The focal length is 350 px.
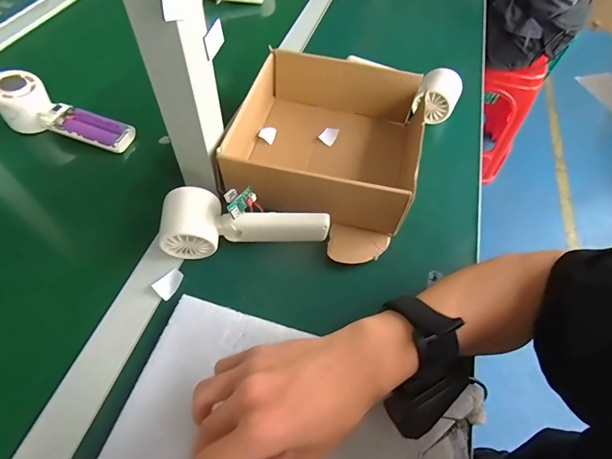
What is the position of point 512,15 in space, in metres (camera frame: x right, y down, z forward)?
(0.573, -0.597, 0.986)

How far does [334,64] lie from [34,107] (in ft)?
1.24

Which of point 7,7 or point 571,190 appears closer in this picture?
point 7,7

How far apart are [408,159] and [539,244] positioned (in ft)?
4.20

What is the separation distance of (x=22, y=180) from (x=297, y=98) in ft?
1.78

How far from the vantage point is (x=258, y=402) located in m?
0.21

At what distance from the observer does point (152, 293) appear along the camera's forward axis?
0.34 meters

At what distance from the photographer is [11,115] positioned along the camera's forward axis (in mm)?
420

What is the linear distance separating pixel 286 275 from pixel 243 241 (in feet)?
0.19

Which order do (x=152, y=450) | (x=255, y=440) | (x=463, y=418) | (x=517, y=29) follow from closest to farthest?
1. (x=255, y=440)
2. (x=152, y=450)
3. (x=463, y=418)
4. (x=517, y=29)

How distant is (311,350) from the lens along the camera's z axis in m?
0.23

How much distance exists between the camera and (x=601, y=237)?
4.381 feet

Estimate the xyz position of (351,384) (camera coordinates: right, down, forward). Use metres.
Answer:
(0.029, 0.098, 0.223)

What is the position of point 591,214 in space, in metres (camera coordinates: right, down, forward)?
(1.123, -0.059, 1.398)

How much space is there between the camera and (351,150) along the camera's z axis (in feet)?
1.52

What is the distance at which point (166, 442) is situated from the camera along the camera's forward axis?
10.61 inches

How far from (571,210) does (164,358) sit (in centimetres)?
162.1

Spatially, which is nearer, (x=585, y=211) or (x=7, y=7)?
(x=7, y=7)

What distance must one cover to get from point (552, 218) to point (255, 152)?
1.44 m

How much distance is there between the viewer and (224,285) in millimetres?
345

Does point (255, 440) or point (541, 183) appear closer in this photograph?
point (255, 440)

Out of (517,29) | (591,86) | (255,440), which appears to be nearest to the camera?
(255,440)

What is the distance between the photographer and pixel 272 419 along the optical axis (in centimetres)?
20.3
